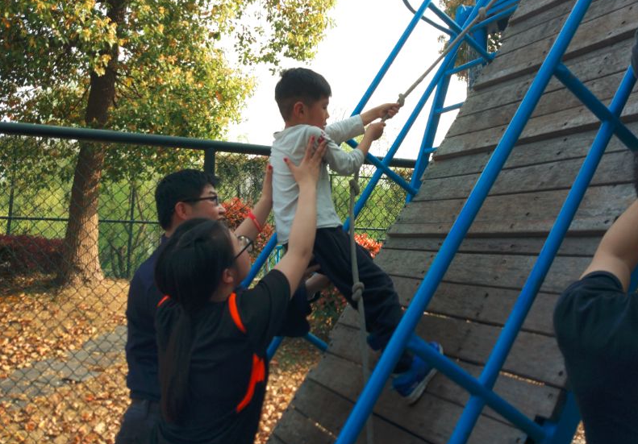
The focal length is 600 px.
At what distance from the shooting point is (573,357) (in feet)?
4.09

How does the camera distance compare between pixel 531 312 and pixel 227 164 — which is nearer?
pixel 531 312

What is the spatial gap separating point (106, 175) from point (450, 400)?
311 inches

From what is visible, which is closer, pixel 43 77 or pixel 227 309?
pixel 227 309

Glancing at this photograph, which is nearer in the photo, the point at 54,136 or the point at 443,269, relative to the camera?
the point at 443,269

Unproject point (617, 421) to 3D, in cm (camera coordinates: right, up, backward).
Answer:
(59, -39, -119)

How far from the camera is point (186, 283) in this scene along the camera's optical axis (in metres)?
1.73

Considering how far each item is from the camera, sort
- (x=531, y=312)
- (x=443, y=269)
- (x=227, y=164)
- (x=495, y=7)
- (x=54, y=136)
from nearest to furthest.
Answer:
(x=443, y=269) < (x=531, y=312) < (x=54, y=136) < (x=495, y=7) < (x=227, y=164)

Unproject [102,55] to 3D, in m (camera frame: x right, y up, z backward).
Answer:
(-3.34, 2.58, -9.39)

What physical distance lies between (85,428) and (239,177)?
8.35 feet

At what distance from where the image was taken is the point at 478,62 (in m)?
3.91

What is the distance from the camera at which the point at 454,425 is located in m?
2.07

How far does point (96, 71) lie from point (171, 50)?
129 cm

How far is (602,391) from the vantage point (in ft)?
3.91

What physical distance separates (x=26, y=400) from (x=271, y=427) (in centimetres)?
235

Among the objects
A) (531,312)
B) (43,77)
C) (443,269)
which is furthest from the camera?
(43,77)

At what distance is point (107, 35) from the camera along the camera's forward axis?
8798 mm

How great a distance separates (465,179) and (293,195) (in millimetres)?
1085

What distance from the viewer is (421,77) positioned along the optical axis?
7.66 feet

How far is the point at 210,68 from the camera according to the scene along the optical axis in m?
10.1

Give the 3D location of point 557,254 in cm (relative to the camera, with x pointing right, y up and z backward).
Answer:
(89, -12, -222)

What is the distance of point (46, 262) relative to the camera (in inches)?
331

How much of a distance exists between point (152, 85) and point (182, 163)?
2.61 meters
